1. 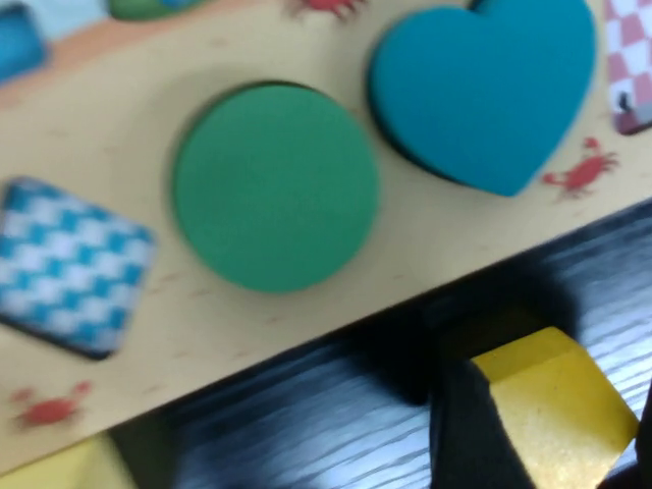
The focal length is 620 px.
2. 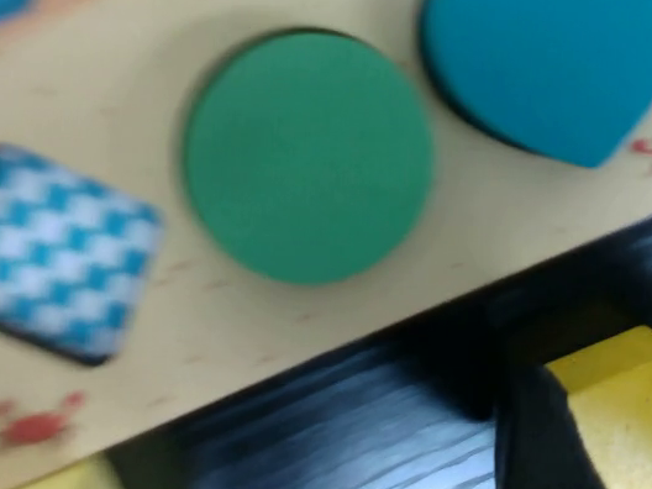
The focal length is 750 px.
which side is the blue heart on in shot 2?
right

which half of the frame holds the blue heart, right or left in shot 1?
right

